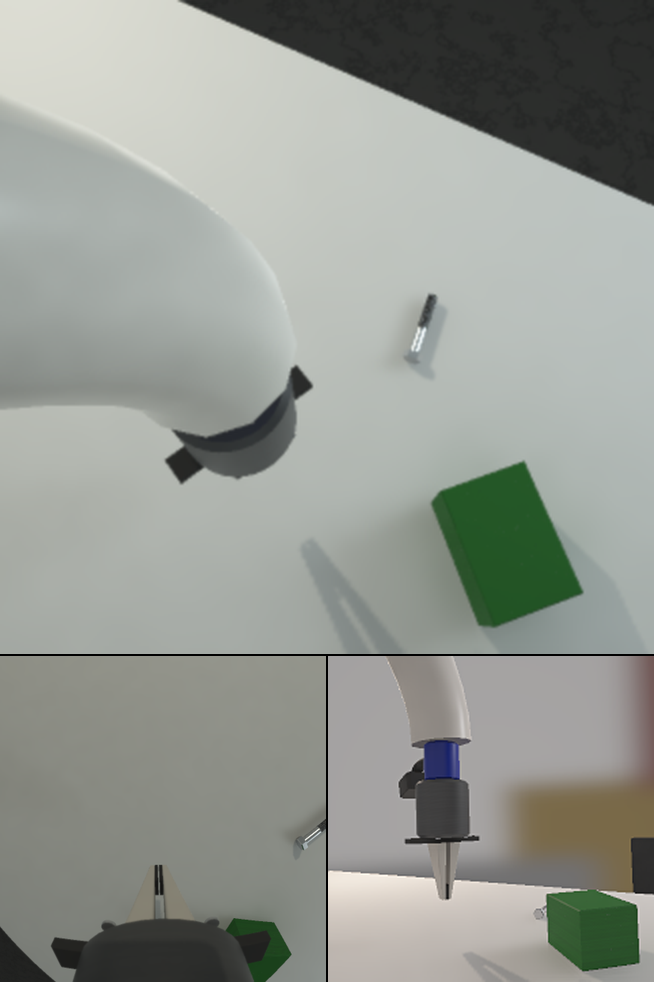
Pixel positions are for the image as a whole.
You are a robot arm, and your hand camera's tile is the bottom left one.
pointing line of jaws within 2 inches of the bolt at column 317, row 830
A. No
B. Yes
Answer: A
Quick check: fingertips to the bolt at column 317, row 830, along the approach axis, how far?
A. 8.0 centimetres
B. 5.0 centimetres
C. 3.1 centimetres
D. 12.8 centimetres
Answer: C
